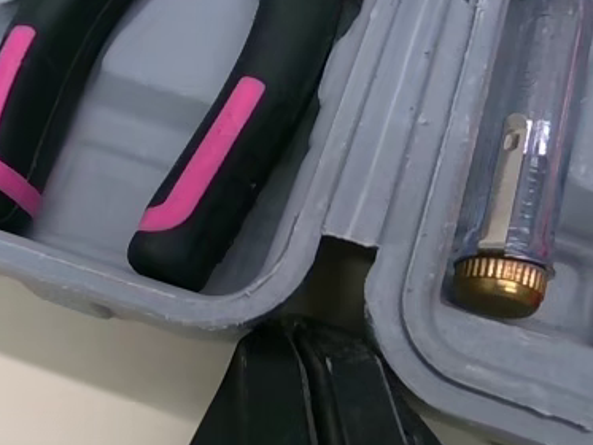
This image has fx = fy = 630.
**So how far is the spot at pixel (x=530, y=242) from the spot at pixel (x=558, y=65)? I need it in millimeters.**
The distance separating the spot at pixel (x=530, y=242) and the spot at pixel (x=558, y=65) is roughly 33mm.

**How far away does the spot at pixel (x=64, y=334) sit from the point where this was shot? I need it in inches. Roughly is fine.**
From where the picture was taken, the spot at pixel (x=64, y=334) is about 4in away.

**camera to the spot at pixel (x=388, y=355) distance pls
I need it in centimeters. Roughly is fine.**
In this image, the depth of the spot at pixel (x=388, y=355) is roughly 8cm.

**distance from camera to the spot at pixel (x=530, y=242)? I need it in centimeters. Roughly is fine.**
The range from the camera to the spot at pixel (x=530, y=242) is 9cm.

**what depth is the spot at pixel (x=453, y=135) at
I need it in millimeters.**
The range from the camera to the spot at pixel (x=453, y=135) is 92mm.

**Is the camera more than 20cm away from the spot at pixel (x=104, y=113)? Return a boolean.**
False

